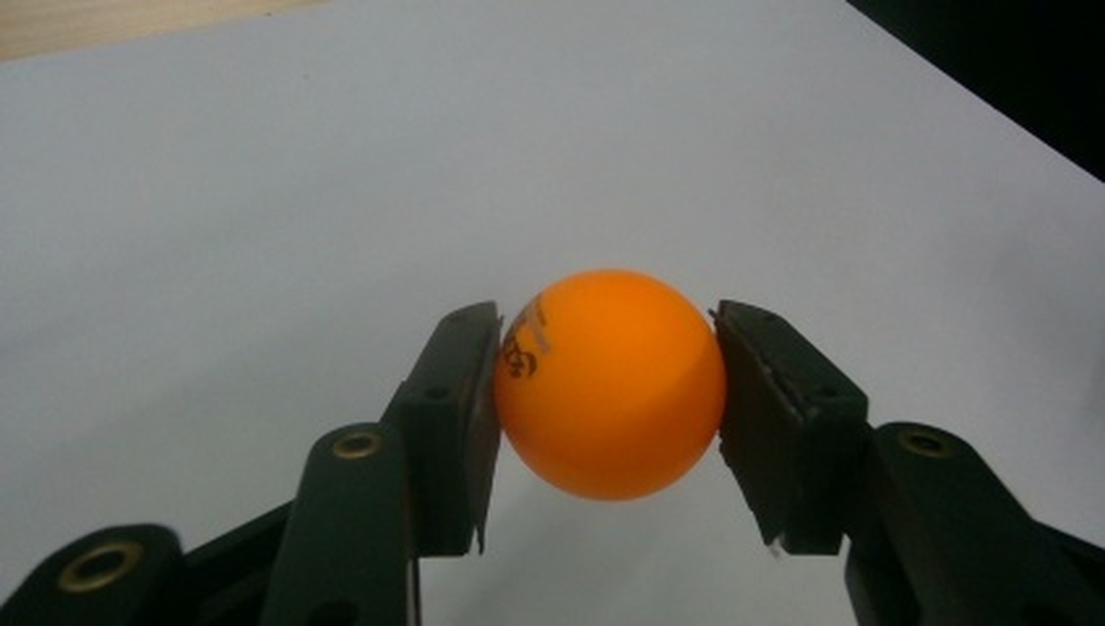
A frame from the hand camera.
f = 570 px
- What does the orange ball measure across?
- Looks like 3.2 centimeters.
